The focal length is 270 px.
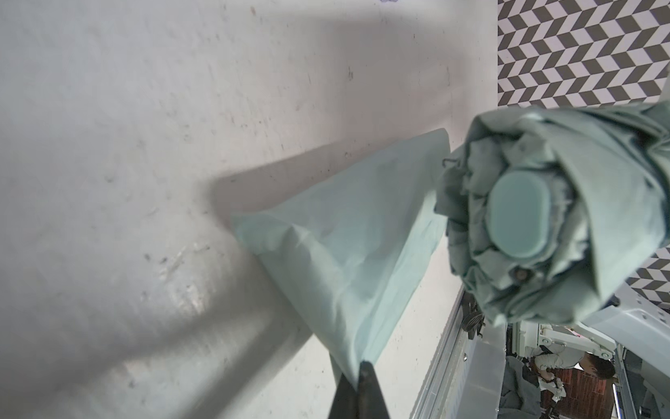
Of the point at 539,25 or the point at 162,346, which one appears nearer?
the point at 162,346

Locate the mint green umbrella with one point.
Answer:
(562, 216)

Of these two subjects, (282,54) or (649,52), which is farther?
(649,52)

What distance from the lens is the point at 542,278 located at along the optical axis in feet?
0.282

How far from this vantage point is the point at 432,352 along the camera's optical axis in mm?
266

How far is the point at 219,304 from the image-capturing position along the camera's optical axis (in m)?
0.087

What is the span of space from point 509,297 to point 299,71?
4.39 inches

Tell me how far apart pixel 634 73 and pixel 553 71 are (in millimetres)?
119

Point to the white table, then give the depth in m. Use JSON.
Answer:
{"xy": [101, 167], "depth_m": 0.064}

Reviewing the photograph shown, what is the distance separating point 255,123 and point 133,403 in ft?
0.267

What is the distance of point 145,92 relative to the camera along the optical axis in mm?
70

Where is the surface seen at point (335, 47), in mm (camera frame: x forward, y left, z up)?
(128, -1, 70)

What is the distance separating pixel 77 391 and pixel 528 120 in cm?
13.9

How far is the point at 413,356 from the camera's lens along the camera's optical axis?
0.226m

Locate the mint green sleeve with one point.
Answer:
[344, 245]

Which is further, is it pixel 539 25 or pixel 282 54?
pixel 539 25

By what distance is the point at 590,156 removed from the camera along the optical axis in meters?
0.082

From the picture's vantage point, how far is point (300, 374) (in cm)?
11.8

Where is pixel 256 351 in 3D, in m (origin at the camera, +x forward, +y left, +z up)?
(0.100, 0.029, -0.049)

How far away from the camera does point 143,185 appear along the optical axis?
2.74 inches
